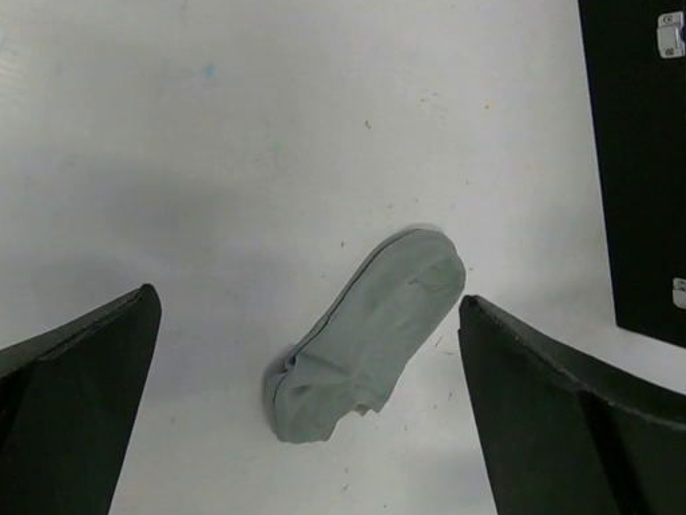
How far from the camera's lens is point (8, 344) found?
237 millimetres

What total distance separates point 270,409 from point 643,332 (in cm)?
38.9

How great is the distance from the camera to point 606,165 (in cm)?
46.1

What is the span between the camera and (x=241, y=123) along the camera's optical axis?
276mm

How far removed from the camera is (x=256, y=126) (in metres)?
0.281

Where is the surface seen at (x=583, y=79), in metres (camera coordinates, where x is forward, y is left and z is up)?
(0.431, -0.199, 0.147)

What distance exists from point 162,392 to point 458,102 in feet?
0.868

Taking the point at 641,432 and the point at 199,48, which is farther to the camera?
the point at 199,48

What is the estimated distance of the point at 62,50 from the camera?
0.730 feet

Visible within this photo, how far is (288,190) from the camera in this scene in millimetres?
301

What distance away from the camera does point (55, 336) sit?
0.104 meters

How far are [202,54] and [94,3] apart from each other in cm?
5.3

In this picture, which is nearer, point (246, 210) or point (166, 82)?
point (166, 82)

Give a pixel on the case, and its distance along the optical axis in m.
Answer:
[631,118], 0.420 m

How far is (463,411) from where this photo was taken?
0.434 m

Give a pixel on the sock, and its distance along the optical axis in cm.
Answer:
[371, 332], 35.9 cm

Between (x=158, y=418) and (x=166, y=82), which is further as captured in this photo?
(x=158, y=418)

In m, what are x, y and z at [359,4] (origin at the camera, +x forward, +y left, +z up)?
(0.300, -0.009, 0.147)

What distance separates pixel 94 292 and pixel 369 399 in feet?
0.663
